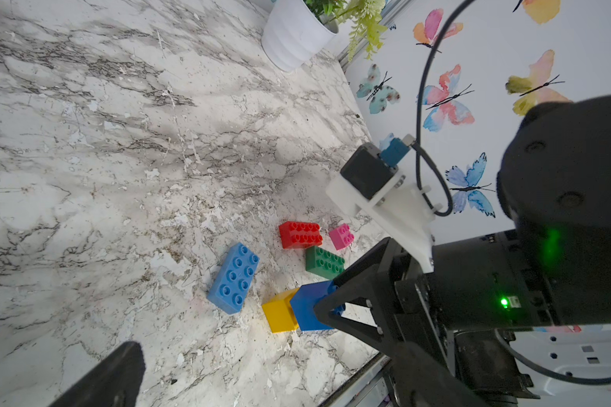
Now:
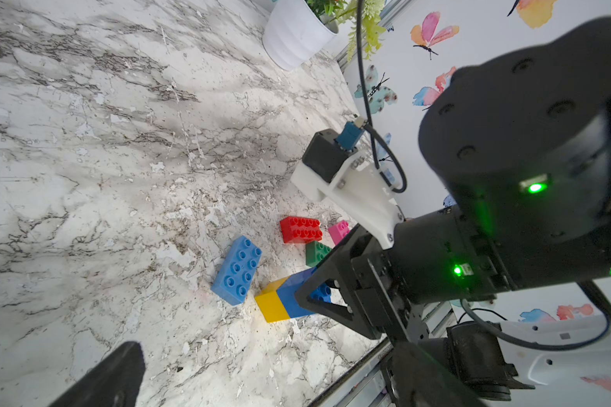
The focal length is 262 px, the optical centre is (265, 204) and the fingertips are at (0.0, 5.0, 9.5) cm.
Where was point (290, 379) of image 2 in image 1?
[288, 389]
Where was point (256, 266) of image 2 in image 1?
[254, 273]
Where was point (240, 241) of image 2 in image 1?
[237, 249]
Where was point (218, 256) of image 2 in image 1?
[214, 264]
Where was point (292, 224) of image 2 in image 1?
[291, 229]
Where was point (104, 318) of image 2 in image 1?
[96, 330]
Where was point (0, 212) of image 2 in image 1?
out of view
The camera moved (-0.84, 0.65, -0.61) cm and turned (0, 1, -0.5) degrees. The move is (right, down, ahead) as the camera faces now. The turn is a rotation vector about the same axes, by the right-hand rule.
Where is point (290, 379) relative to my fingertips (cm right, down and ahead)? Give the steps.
Match in image 1: (288, 389)
Lens distortion: small
Without the rotation = (288, 389) rotated by (0, -1, 0.5) degrees = (282, 389)
Parallax in y = 389 - 379 = 10 px
Pixels from centre = 389 - 204 = 185 px
Depth = (focal length * move down - pixels from centre * move ahead) / parallax = (262 * 0.65 - 185 * (-0.61)) / 10 = (170.3 - (-112.85)) / 10 = 283.15 / 10 = 28.3 cm
Right of the camera ~ 2.6 cm
Down from the camera ~ 17.7 cm
Offset = (right, down, depth) - fingertips = (2.6, 17.7, 28.3) - (0.0, 5.0, 9.5) = (2.6, 12.7, 18.8) cm
Is that point where the fingertips would close? no
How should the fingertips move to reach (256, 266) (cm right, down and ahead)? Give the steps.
Match in image 1: (254, 273)
Lens distortion: small
Without the rotation = (254, 273) rotated by (0, -1, 0.5) degrees = (249, 273)
Parallax in x = 249 - 256 = -7 px, too small to triangulate
Depth ~ 28.9 cm
Right of the camera ~ -1.0 cm
Down from the camera ~ 6.4 cm
Offset = (right, down, depth) - fingertips = (-1.0, 6.4, 28.9) - (0.0, 5.0, 9.5) = (-1.0, 1.4, 19.4) cm
Is that point where the fingertips would close? no
